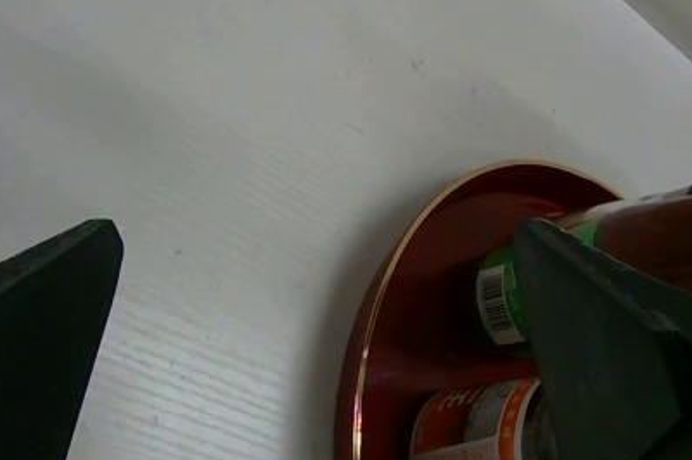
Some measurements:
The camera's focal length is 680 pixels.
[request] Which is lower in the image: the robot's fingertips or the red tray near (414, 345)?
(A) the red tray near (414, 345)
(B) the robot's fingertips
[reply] (A) the red tray near (414, 345)
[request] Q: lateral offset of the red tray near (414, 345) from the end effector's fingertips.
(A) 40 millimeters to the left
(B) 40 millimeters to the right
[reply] (B) 40 millimeters to the right
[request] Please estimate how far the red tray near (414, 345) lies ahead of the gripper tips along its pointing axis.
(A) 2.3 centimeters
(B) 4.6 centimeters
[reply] (B) 4.6 centimeters
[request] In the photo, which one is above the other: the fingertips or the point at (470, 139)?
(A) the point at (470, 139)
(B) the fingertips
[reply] (A) the point at (470, 139)
